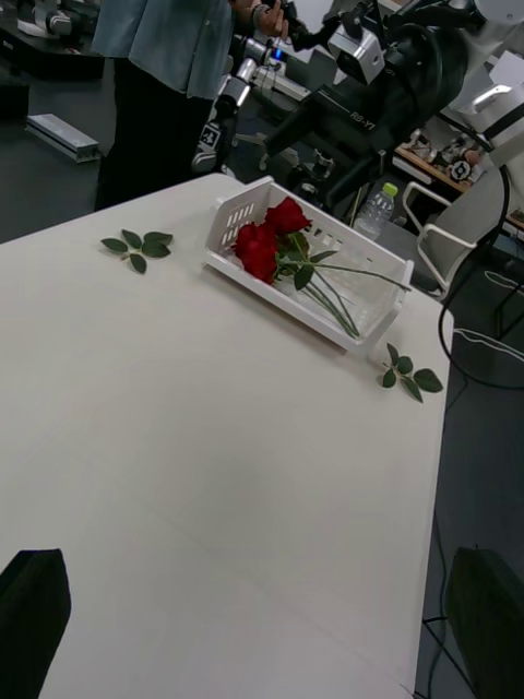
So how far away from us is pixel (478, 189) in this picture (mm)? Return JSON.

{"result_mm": 1955}

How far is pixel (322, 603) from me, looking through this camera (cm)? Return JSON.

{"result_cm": 43.5}

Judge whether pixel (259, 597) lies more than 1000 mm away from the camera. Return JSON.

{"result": false}

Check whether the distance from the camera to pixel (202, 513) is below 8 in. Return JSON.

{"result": false}

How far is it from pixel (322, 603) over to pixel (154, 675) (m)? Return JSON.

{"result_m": 0.176}

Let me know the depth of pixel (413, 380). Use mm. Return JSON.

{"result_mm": 785}

